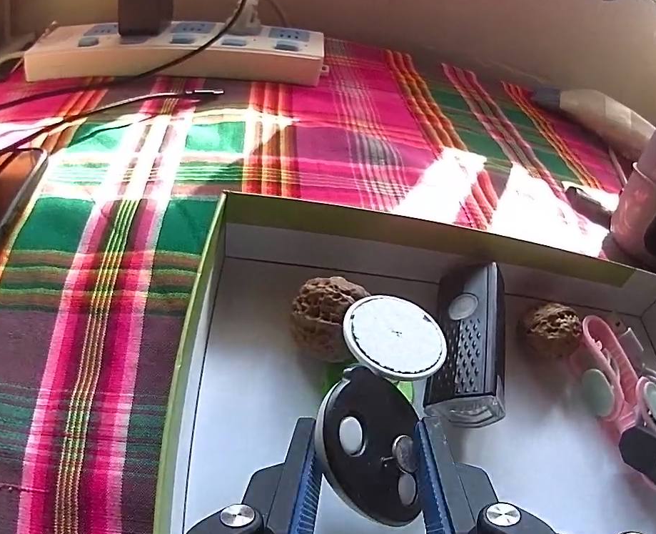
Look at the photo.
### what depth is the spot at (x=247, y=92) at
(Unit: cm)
29.9 centimeters or so.

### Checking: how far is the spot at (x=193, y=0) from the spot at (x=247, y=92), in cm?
It's about 21.4 centimeters.

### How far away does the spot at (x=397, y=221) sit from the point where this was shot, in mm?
Maybe 173 millimeters.

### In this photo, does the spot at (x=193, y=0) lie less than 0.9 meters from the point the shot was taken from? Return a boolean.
True

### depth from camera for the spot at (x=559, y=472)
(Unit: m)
Looks like 0.143 meters.

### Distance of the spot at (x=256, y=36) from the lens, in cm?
32.3 centimeters.

